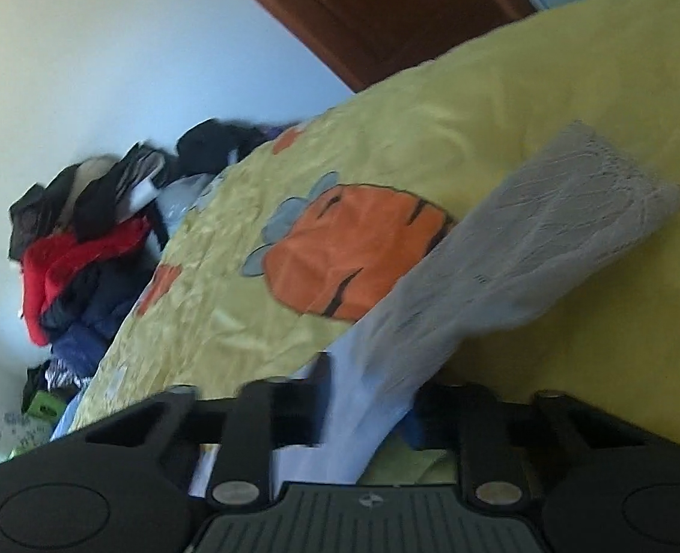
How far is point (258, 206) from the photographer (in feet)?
1.30

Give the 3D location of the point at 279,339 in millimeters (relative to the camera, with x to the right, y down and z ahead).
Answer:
(-32, 33, 230)

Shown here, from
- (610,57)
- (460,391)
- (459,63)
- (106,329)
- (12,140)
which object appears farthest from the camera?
(12,140)

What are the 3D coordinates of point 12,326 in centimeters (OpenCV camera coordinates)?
(-195.2, 31.4, 212.7)

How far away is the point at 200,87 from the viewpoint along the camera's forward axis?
1747 mm

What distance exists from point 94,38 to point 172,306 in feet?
5.84

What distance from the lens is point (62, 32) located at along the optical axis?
4.953 feet

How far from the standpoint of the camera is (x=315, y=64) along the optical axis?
1789 mm

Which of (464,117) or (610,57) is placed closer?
(610,57)

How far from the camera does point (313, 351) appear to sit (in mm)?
201

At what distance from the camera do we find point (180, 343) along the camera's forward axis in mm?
363

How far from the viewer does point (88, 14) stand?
4.913 feet

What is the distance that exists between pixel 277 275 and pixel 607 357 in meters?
0.21

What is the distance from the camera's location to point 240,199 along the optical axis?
47.5 cm

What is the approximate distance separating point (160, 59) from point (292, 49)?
585 mm

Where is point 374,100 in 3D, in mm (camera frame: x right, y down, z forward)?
(26, -137, 331)

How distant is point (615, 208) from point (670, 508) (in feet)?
0.25

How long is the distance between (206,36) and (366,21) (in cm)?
69.8

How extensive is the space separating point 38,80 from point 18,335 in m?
1.47

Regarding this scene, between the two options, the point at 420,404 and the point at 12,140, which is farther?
the point at 12,140

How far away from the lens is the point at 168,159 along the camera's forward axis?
1.84 m

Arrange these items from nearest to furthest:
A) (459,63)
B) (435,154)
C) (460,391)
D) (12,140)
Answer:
1. (460,391)
2. (435,154)
3. (459,63)
4. (12,140)

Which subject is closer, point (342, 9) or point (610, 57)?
point (610, 57)
